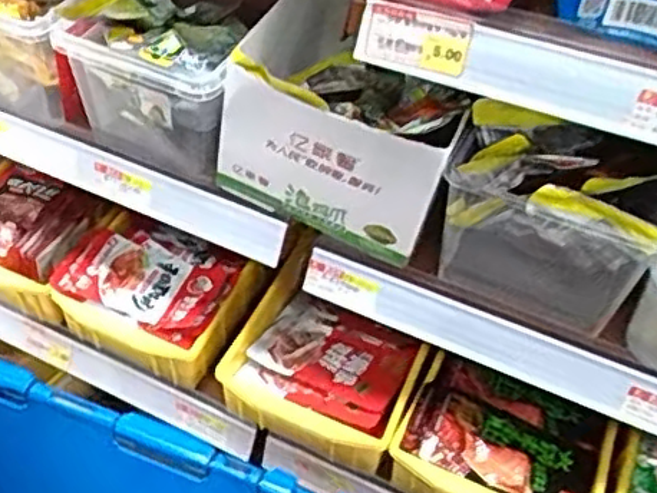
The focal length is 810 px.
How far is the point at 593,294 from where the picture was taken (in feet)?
2.20

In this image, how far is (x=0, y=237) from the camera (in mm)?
883

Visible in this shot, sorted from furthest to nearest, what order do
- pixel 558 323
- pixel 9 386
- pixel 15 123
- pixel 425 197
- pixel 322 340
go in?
pixel 322 340
pixel 15 123
pixel 558 323
pixel 425 197
pixel 9 386

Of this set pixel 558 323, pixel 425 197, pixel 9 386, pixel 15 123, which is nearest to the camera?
pixel 9 386

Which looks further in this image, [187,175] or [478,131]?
[187,175]

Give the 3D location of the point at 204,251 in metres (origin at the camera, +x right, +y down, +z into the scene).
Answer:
(-0.140, 0.006, 0.908)

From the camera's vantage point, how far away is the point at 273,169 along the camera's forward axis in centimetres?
65.2

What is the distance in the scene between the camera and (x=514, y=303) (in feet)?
2.22

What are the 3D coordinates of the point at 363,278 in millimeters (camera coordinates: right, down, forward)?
(28, 27, 691)

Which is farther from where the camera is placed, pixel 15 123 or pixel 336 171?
pixel 15 123

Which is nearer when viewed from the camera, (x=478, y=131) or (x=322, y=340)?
(x=478, y=131)

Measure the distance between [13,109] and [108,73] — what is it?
156 millimetres

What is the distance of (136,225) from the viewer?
0.90 metres

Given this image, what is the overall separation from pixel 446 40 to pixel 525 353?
25.8 cm

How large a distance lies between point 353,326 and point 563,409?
214mm

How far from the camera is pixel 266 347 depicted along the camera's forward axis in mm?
832

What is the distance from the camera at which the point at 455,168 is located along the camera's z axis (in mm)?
584

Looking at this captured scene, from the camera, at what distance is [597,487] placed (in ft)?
2.39

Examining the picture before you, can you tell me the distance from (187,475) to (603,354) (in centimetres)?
39.3

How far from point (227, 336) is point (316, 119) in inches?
13.84

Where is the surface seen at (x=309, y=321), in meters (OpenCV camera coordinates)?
(-0.022, 0.080, 0.869)

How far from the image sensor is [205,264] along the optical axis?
89.5cm

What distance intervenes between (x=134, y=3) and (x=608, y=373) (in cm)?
47.2
